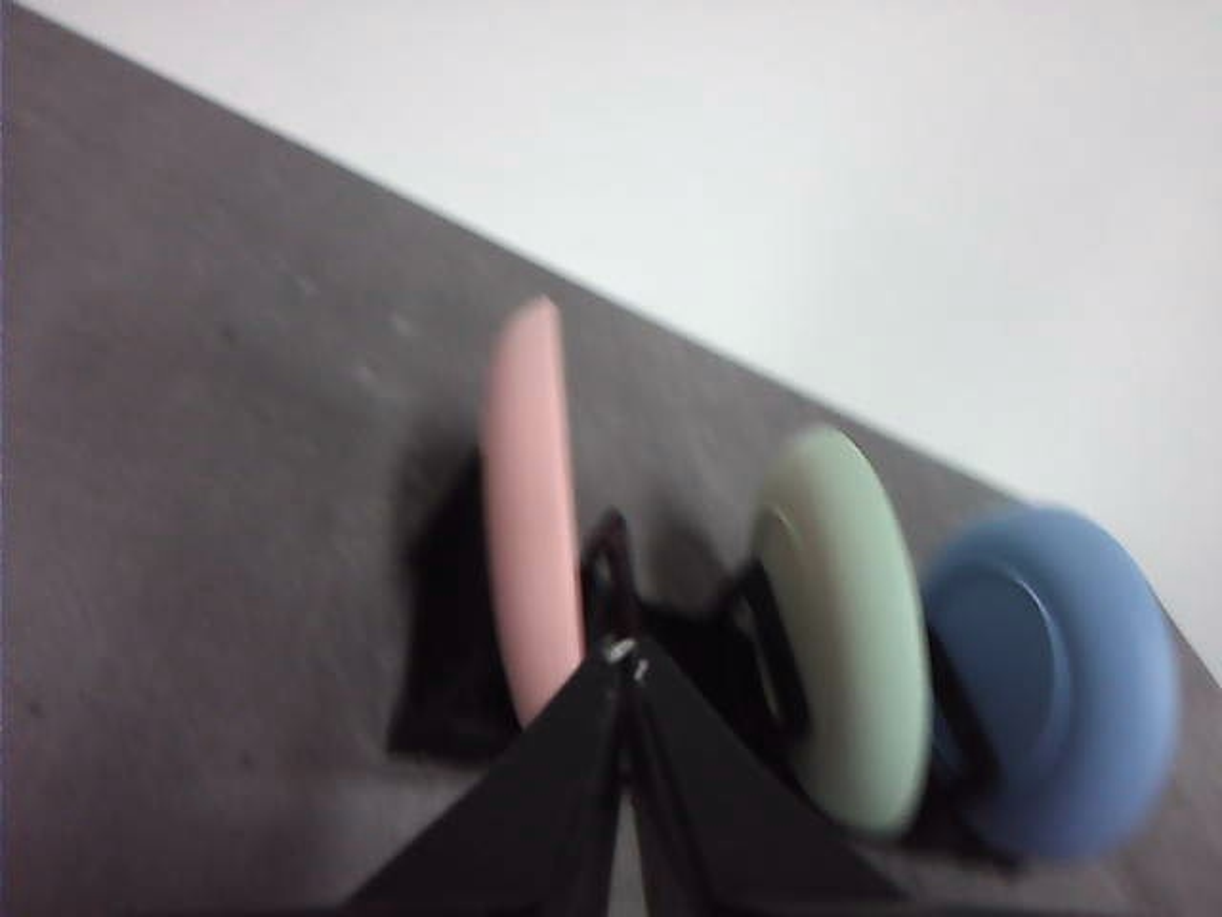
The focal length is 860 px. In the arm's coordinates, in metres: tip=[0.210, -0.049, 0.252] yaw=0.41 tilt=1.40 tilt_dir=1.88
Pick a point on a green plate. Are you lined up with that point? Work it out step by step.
Green plate: at (848, 621)
Where the gripper would land if it went straight down: below the picture
Gap right in the picture ≈ 0.153 m
Gap up in the picture ≈ 0.173 m
Picture right, in the arm's axes = (cos(yaw), sin(yaw)) = (cos(0.41), sin(0.41)) = (0.917, 0.399)
Picture up, in the arm's axes = (-sin(yaw), cos(yaw)) = (-0.399, 0.917)
Move = gap right × picture right + gap up × picture up = 0.153 × (0.917, 0.399) + 0.173 × (-0.399, 0.917) = (0.071, 0.220) m
Goal = tip + move = (0.210, -0.049) + (0.071, 0.220) = (0.281, 0.171) m
Distance to move = √(0.071² + 0.220²) = 0.231 m
Lined up (within 0.02 m)? 0.231 ≥ 0.02, so no
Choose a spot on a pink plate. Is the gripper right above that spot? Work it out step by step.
Pink plate: at (531, 507)
Where the gripper would land if it went straight down: below the picture
Gap right in the picture ≈ 0.009 m
Gap up in the picture ≈ 0.138 m
Picture right, in the arm's axes = (cos(yaw), sin(yaw)) = (cos(0.41), sin(0.41)) = (0.917, 0.399)
Picture up, in the arm's axes = (-sin(yaw), cos(yaw)) = (-0.399, 0.917)
Move = gap right × picture right + gap up × picture up = 0.009 × (0.917, 0.399) + 0.138 × (-0.399, 0.917) = (-0.047, 0.130) m
Goal = tip + move = (0.210, -0.049) + (-0.047, 0.130) = (0.163, 0.081) m
Distance to move = √((-0.047)² + 0.130²) = 0.138 m
Lined up (within 0.02 m)? 0.138 ≥ 0.02, so no
